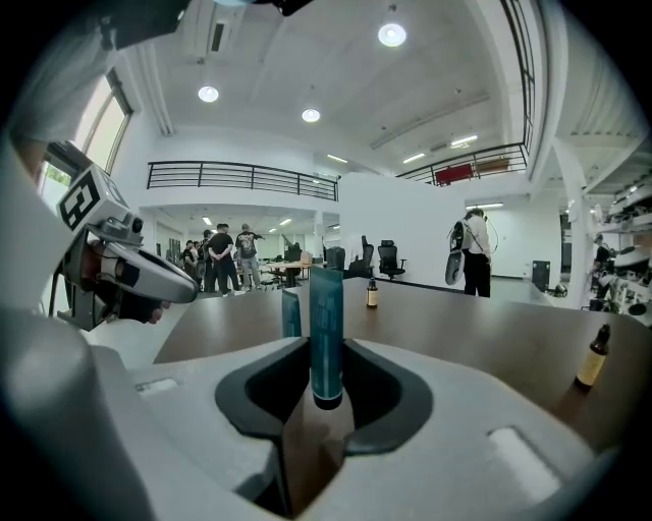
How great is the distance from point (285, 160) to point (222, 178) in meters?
2.167

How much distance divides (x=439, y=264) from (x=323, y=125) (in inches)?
231.18

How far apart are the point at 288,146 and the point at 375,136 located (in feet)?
11.946

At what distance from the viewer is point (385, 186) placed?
12.007 feet

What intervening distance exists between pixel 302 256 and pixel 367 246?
987mm

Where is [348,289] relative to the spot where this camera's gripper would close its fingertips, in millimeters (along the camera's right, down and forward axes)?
(89, 49, 511)

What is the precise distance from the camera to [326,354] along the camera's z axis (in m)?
0.096

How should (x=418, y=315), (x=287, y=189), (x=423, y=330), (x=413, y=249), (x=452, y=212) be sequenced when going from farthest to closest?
(x=287, y=189) → (x=413, y=249) → (x=452, y=212) → (x=418, y=315) → (x=423, y=330)

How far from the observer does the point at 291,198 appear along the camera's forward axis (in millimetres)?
4465

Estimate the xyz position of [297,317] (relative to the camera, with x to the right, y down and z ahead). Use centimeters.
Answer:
(-3.5, 6.0, 16.6)

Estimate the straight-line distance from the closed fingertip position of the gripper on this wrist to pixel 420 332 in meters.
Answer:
0.251

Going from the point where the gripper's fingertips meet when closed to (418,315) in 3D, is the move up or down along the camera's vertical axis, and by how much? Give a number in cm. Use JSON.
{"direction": "down", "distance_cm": 7.1}

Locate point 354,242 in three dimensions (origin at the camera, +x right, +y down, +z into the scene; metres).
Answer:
(0.384, -0.333, 2.298)

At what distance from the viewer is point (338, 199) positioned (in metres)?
5.106

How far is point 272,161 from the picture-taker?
424.9 centimetres

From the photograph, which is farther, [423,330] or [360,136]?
[360,136]

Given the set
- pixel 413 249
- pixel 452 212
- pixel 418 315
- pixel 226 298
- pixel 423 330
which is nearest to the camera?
pixel 423 330

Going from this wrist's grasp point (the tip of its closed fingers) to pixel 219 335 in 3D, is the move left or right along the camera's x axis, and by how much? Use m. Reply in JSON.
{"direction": "left", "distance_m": 0.210}

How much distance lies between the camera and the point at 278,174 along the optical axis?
4354 mm

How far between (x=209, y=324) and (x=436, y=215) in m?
3.816

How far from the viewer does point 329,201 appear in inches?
203.88

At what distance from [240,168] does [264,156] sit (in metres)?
0.929

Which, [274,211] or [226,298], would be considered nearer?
[226,298]

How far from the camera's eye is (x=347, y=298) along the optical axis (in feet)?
1.626

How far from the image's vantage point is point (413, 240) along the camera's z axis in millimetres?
3299

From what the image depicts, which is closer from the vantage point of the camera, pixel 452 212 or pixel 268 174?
pixel 452 212

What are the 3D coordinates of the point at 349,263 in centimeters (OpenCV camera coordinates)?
(32.2, -2.3, 231.5)
